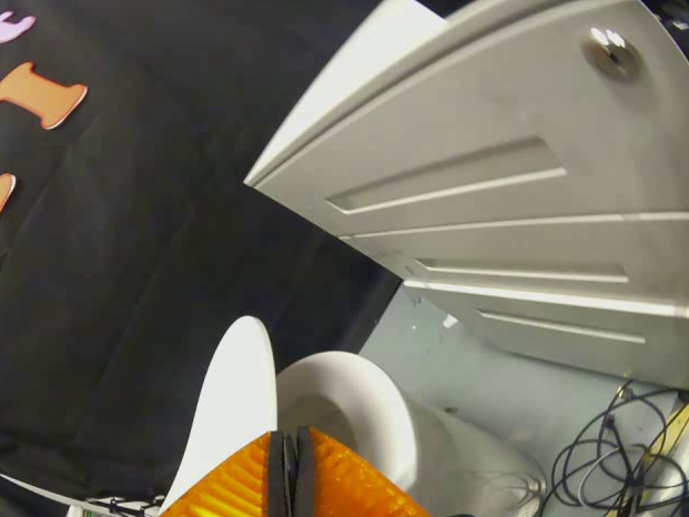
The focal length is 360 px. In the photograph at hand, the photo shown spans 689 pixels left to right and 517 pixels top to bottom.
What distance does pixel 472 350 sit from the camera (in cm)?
77.2

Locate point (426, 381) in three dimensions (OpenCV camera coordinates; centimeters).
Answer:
(20.6, 33.1, 81.7)

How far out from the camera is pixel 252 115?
0.947 metres

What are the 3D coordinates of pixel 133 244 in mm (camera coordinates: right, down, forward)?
(-550, -52, 843)

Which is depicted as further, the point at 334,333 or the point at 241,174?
the point at 334,333

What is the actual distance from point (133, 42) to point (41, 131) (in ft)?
1.266

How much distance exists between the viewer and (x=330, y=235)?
114.5cm

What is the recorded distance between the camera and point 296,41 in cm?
91.6

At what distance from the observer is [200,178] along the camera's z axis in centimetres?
91.1

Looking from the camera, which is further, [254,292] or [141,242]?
[254,292]

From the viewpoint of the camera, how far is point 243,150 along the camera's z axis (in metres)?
0.957

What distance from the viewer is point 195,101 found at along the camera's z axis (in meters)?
0.859

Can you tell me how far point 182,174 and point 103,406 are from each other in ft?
2.789

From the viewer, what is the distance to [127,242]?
833 mm

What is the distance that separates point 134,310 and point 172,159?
487 mm

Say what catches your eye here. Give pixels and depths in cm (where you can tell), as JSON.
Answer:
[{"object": "yellow-and-black tape strip", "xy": [672, 434]}, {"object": "grey floor", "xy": [456, 363], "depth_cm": 78.3}, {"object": "white toilet lid", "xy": [232, 402]}, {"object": "white panelled door", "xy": [523, 196]}, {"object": "round metal knob", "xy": [611, 52]}]

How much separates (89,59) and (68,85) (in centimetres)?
10.9

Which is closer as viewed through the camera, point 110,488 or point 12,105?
point 12,105
